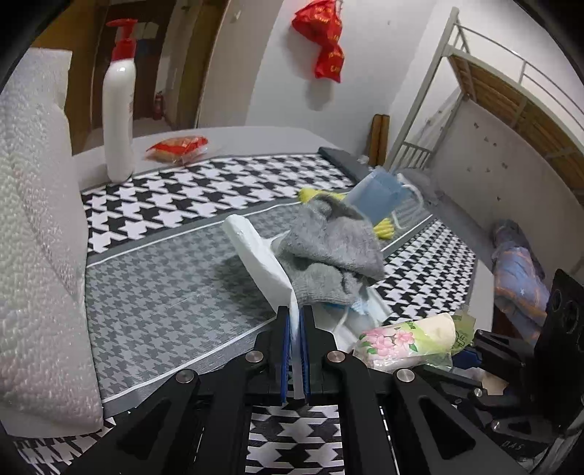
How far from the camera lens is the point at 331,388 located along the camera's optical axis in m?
0.07

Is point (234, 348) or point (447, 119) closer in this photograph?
point (234, 348)

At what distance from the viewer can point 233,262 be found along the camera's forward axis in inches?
6.83

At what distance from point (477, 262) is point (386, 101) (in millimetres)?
2156

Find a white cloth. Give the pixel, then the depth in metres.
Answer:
[256,256], 0.131 metres

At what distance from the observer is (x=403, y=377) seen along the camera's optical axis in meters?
0.06

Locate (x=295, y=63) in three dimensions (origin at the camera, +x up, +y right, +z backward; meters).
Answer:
(1.152, 0.013, -0.993)

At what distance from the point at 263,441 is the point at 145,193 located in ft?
0.81

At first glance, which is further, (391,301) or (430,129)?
(430,129)

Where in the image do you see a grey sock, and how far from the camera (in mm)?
(329, 256), 150 mm

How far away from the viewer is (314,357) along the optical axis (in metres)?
0.08

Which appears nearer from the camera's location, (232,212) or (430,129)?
(232,212)

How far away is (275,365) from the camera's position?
7.6 cm

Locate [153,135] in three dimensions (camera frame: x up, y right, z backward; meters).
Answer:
(0.214, -0.254, -0.306)

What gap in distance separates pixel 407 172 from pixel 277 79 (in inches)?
42.53

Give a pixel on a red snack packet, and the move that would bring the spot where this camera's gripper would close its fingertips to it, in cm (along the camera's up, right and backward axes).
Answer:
[179, 146], offset (17.8, -15.2, -11.6)

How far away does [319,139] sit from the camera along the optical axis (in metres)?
0.51

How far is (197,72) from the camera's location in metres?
1.70

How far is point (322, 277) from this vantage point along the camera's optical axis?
13.9cm

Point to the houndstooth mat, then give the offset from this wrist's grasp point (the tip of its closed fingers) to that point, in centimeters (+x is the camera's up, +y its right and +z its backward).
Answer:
[164,292], offset (0.8, -8.9, -0.6)

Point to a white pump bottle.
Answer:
(119,117)
